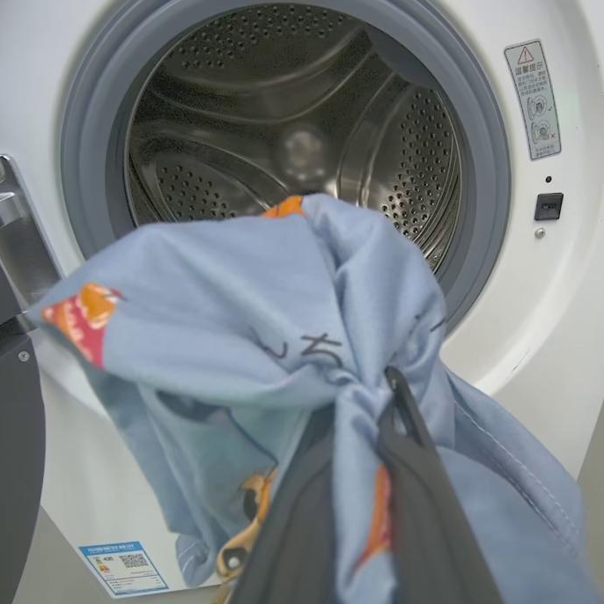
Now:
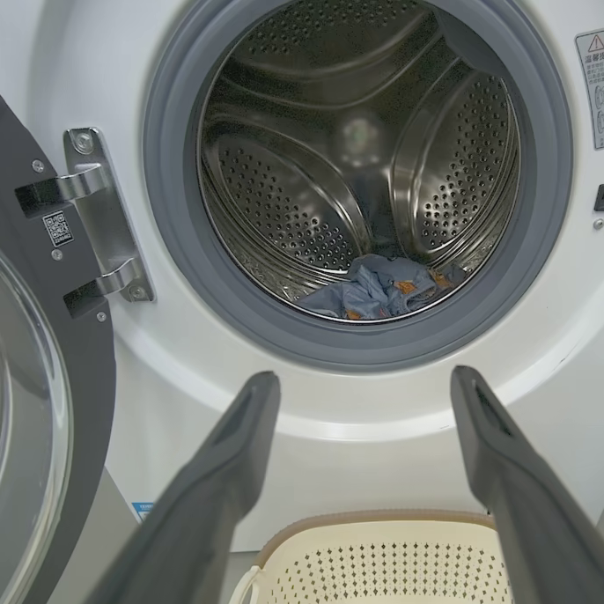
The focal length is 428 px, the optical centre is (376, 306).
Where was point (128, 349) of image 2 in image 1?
[60, 387]
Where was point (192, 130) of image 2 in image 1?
[115, 150]
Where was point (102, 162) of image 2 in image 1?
[16, 190]
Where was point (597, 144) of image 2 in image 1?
[533, 155]
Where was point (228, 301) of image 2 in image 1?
hidden
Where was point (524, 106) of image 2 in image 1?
[459, 119]
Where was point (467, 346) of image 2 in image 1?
hidden
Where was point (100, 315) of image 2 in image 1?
[23, 355]
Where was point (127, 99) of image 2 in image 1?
[39, 122]
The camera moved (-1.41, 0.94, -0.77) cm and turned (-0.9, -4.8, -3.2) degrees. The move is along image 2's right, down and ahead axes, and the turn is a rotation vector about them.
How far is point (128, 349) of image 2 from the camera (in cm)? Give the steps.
Same point in image 1: (60, 387)
Lens distortion: too large to triangulate
Estimated depth ≈ 35.7 cm
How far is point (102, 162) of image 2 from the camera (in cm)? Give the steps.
Same point in image 1: (16, 190)
Lens distortion: too large to triangulate
Estimated depth ≈ 29.0 cm
